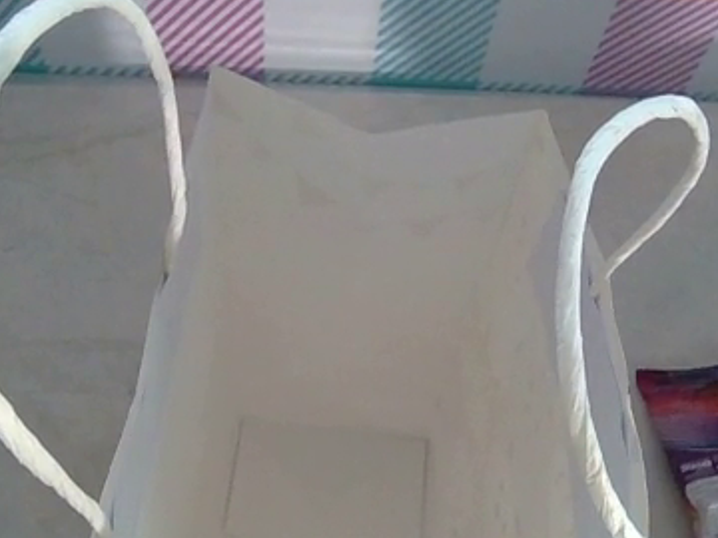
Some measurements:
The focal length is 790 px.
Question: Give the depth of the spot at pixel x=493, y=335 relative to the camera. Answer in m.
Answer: 0.322 meters

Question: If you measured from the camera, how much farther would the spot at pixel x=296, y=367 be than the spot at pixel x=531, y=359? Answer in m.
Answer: 0.127 meters

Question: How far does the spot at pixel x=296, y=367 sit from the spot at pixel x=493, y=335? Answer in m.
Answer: 0.125 meters

